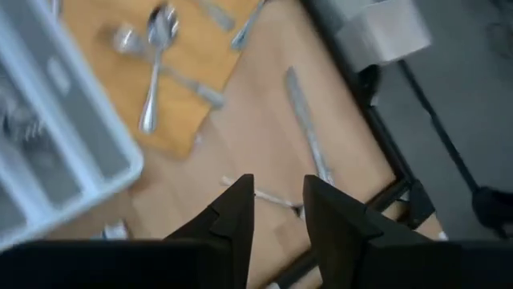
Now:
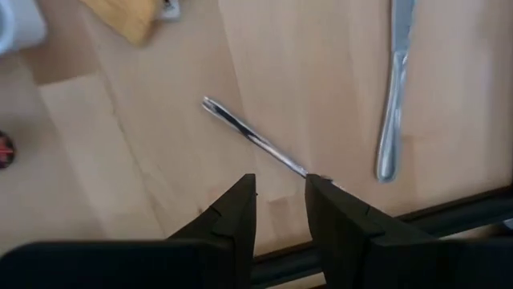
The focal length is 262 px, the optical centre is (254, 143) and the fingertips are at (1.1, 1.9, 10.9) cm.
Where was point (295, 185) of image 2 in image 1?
[285, 215]
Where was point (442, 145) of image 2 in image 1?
[351, 168]
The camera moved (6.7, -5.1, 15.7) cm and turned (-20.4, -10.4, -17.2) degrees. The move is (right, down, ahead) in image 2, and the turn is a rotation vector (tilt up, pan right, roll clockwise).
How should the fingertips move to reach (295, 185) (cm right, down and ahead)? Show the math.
In image 1: (285, 215)
Lens distortion: small
Corrected for the turn = (285, 215) rotated by (20.4, 10.4, 17.2) degrees = (323, 135)
Disparity in y = 135 - 185 = -50 px
Pixels from centre = 135 - 143 = -8 px
Depth = (focal length × move down - pixels from centre × move ahead) / disparity = (262 × (-5.1) - (-8) × 15.7) / (-50) = (-1336.2 - (-125.6)) / (-50) = -1210.6 / (-50) = 24.2 cm
Right of the camera = (x - centre x) × depth / focal length = (295 - 254) × 24.2 / 262 = 3.8 cm
Down from the camera = (y - centre y) × depth / focal length = (185 - 143) × 24.2 / 262 = 3.9 cm
From the fingertips = (right, down, depth) - fingertips = (3.8, 3.9, 24.2) - (1.1, 1.9, 10.9) = (2.7, 2.0, 13.3) cm
Would closing now pinch that exact spot? no
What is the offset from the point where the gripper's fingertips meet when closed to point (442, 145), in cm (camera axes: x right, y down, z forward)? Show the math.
In image 1: (351, 168)
Lens distortion: small
Corrected for the turn = (351, 168) rotated by (20.4, 10.4, 17.2) degrees = (412, 111)
Disparity in y = 111 - 145 = -34 px
Pixels from centre = 111 - 143 = -32 px
Depth = (focal length × move down - pixels from centre × move ahead) / disparity = (262 × (-5.1) - (-32) × 15.7) / (-34) = (-1336.2 - (-502.4)) / (-34) = -833.8 / (-34) = 24.5 cm
Right of the camera = (x - centre x) × depth / focal length = (442 - 254) × 24.5 / 262 = 17.6 cm
Down from the camera = (y - centre y) × depth / focal length = (145 - 143) × 24.5 / 262 = 0.2 cm
From the fingertips = (right, down, depth) - fingertips = (17.6, 0.2, 24.5) - (1.1, 1.9, 10.9) = (16.5, -1.7, 13.6) cm
Would closing now pinch that exact spot? no
